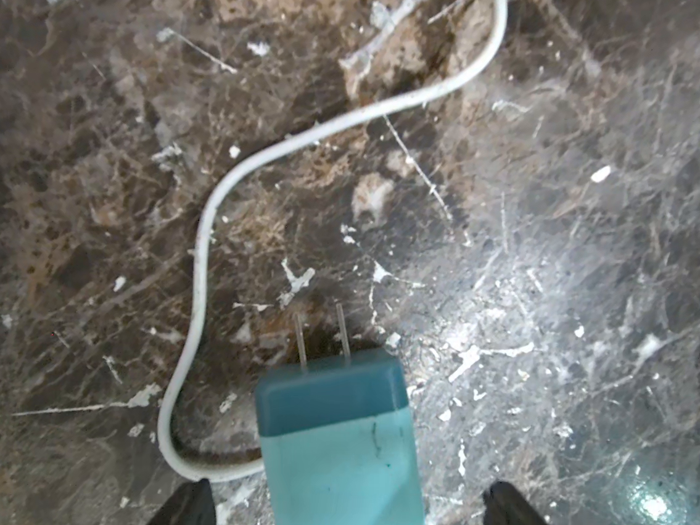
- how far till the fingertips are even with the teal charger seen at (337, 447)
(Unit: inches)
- 0.6 in
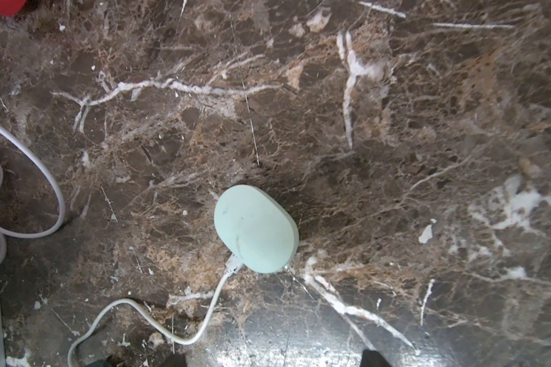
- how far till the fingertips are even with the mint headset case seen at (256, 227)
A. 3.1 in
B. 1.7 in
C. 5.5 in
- A
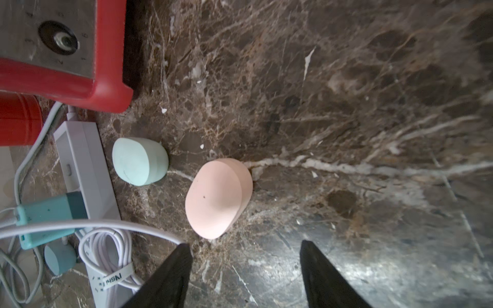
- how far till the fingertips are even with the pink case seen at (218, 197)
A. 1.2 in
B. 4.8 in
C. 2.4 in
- A
